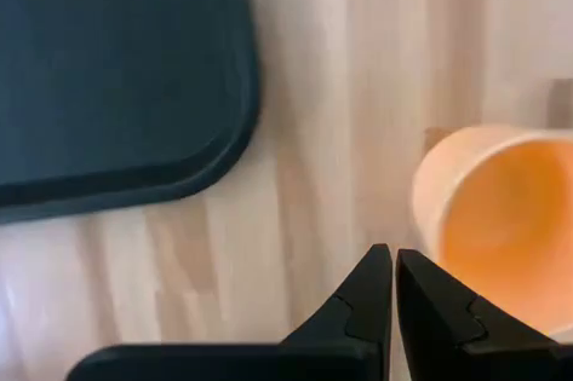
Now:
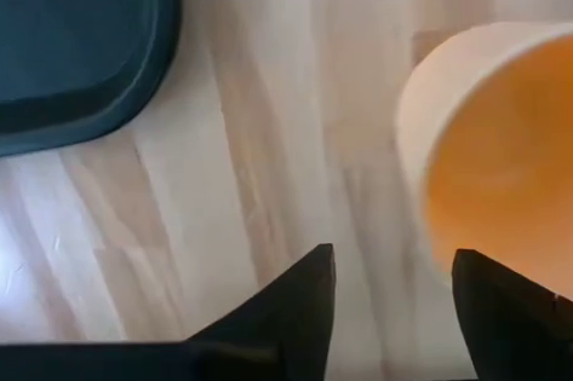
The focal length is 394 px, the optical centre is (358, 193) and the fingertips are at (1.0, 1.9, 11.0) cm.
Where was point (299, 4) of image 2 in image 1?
[341, 106]
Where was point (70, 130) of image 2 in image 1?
[161, 190]
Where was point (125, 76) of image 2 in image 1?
[211, 152]
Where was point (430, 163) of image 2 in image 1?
[441, 225]
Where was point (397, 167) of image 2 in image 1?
[413, 228]
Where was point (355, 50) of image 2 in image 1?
[381, 139]
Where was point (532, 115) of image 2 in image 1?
[514, 194]
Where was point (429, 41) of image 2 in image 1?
[436, 135]
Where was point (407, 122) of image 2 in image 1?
[420, 195]
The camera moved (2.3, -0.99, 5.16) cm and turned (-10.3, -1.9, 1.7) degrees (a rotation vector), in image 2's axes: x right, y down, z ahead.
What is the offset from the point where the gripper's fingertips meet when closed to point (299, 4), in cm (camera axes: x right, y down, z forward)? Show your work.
Same point in image 1: (341, 106)
Lens distortion: small
Corrected for the turn = (341, 106) rotated by (10.3, 1.9, -1.7) degrees = (350, 28)
Shift in x = 350 - 299 = 51 px
Pixels from centre = 350 - 358 = -8 px
Depth = (focal length × move right - pixels from centre × move ahead) / shift = (394 × 2.3 - (-8) × 5.16) / 51 = (906.2 - (-41.28)) / 51 = 947.48 / 51 = 18.6 cm
Right of the camera = (x - centre x) × depth / focal length = (299 - 358) × 18.6 / 394 = -2.8 cm
Down from the camera = (y - centre y) × depth / focal length = (4 - 193) × 18.6 / 394 = -8.9 cm
Offset = (right, down, depth) - fingertips = (-2.8, -8.9, 18.6) - (1.0, 1.9, 11.0) = (-3.8, -10.8, 7.6) cm
Between the fingers? no
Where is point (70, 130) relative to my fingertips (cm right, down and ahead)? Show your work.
Same point in image 1: (161, 190)
Lens distortion: small
Corrected for the turn = (161, 190) rotated by (10.3, 1.9, -1.7) degrees = (173, 125)
Shift in x = 173 - 70 = 103 px
Pixels from centre = 173 - 358 = -185 px
Depth = (focal length × move right - pixels from centre × move ahead) / shift = (394 × 2.3 - (-185) × 5.16) / 103 = (906.2 - (-954.6)) / 103 = 1860.8 / 103 = 18.1 cm
Right of the camera ≈ -13.4 cm
Down from the camera ≈ -3.0 cm
Offset = (right, down, depth) - fingertips = (-13.4, -3.0, 18.1) - (1.0, 1.9, 11.0) = (-14.4, -4.9, 7.1) cm
Between the fingers? no
